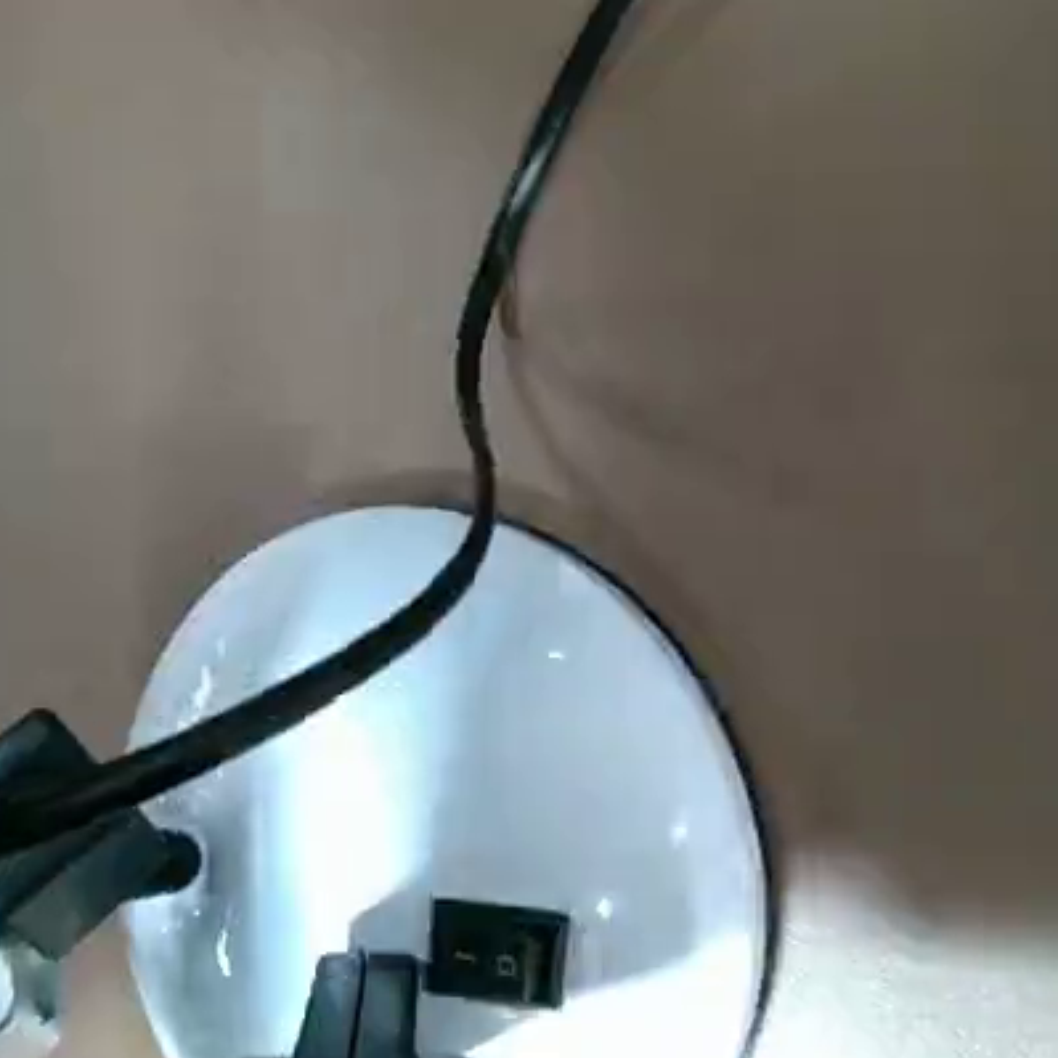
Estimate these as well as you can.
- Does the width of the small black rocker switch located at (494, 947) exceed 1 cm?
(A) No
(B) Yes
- (B)
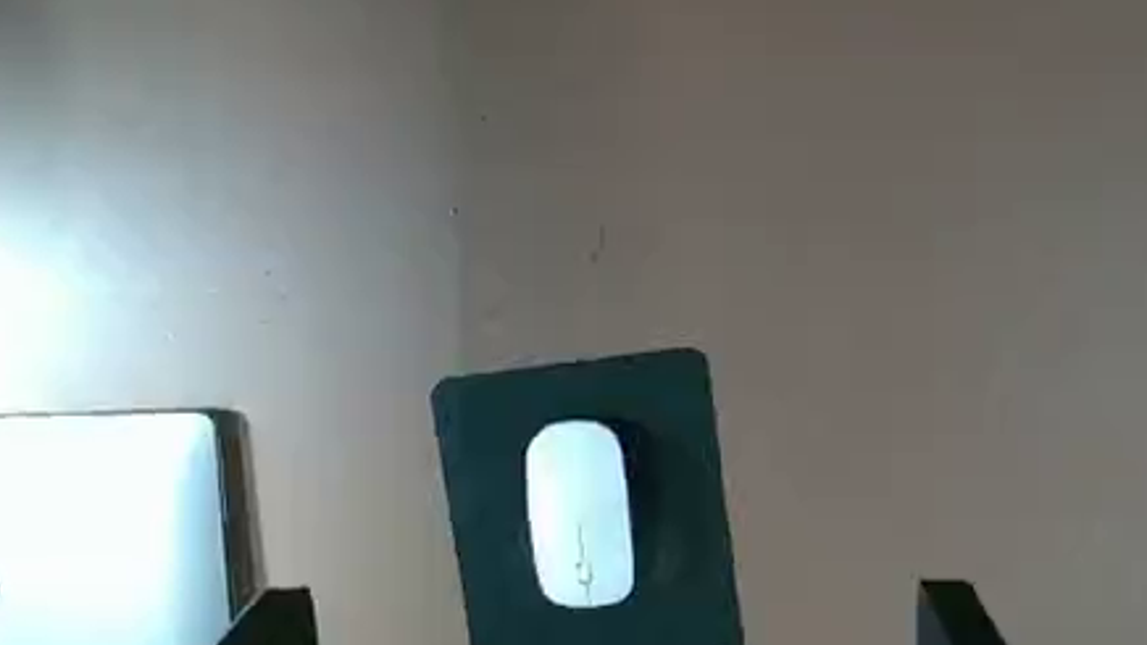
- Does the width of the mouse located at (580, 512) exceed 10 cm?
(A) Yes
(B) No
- (B)
